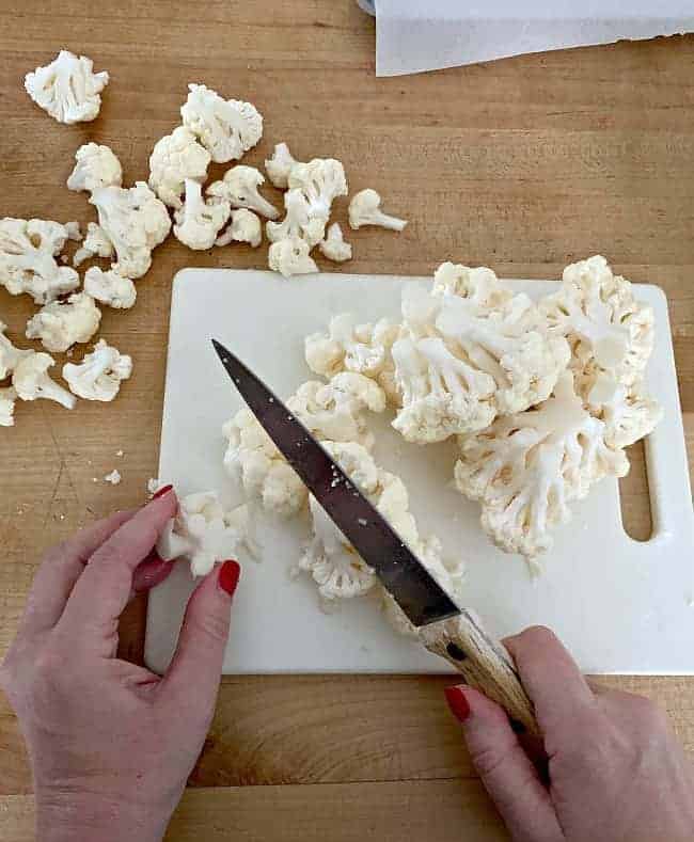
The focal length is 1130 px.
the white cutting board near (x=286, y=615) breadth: 0.23 m.
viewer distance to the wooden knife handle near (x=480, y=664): 0.54 m.
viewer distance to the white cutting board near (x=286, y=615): 0.61 m.
